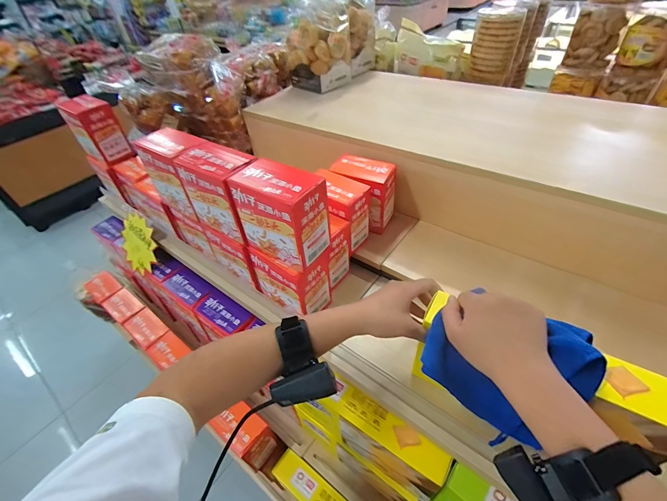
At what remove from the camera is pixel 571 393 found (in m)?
0.27

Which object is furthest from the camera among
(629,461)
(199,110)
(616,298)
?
(199,110)

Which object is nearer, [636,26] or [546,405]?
[546,405]

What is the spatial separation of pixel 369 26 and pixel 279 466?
1137 mm

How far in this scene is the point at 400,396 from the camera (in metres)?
0.46

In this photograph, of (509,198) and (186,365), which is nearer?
(186,365)

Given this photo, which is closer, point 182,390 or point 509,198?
point 182,390

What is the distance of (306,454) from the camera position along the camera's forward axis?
672 mm

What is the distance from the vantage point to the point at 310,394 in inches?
13.76

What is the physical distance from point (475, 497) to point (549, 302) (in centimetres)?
30.5

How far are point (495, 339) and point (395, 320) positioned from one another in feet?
0.35

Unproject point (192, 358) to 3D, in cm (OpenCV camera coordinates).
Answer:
(-15.5, 11.9, 34.7)

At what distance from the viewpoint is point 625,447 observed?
0.806 ft

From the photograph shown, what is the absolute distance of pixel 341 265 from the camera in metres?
0.59

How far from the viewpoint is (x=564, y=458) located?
0.822ft

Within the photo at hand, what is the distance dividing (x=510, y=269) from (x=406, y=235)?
7.91 inches

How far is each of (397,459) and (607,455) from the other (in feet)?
0.89

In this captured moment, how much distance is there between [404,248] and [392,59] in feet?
2.41

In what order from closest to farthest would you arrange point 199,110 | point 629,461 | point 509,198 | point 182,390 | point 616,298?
point 629,461 < point 182,390 < point 616,298 < point 509,198 < point 199,110

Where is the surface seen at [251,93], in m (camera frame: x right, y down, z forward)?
(-0.232, -0.444, 0.890)

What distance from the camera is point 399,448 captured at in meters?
0.43

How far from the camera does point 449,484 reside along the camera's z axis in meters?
0.40

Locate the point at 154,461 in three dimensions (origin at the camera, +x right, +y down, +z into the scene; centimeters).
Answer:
(-14.7, 17.3, 25.9)
